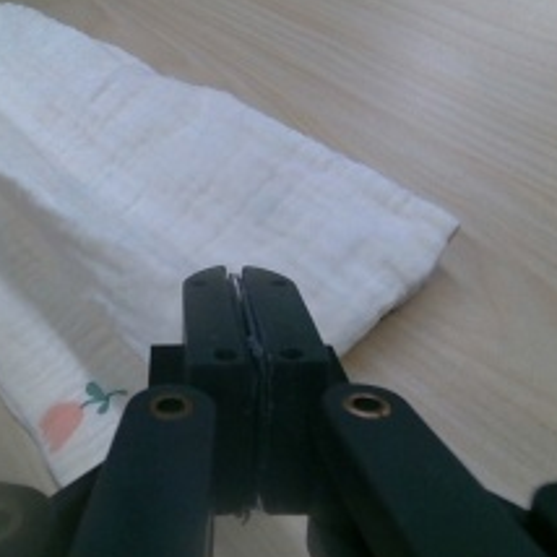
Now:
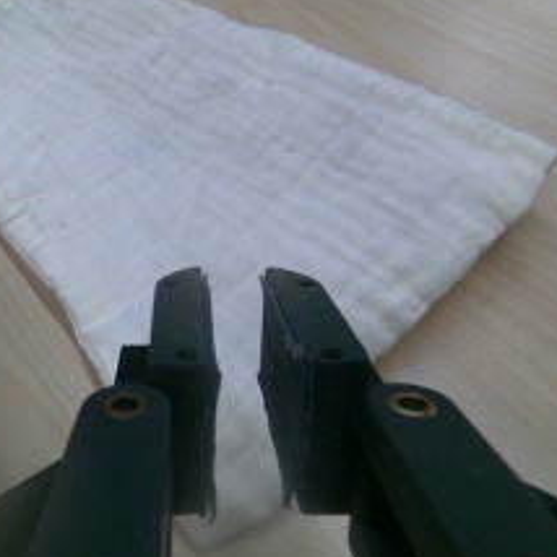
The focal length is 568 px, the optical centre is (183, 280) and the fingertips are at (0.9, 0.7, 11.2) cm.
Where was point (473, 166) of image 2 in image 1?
[381, 228]
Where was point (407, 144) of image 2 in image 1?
[323, 203]
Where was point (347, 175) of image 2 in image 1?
[266, 231]
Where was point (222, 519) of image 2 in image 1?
out of view
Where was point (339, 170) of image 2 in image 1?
[259, 226]
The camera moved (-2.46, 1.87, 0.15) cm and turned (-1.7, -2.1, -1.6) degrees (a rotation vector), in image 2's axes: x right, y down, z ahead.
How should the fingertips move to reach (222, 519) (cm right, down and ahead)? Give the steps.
Same point in image 1: out of view, so can't triangulate
Estimated depth: about 13.4 cm
Right of the camera = (x - centre x) * depth / focal length = (222 - 183) * 13.4 / 568 = 0.9 cm
Down from the camera = (y - centre y) * depth / focal length = (519 - 280) * 13.4 / 568 = 5.6 cm
From the fingertips = (right, down, depth) - fingertips = (0.9, 5.6, 13.4) - (0.9, 0.7, 11.2) = (0.0, 4.9, 2.2) cm
Would the fingertips close on that exact spot? no
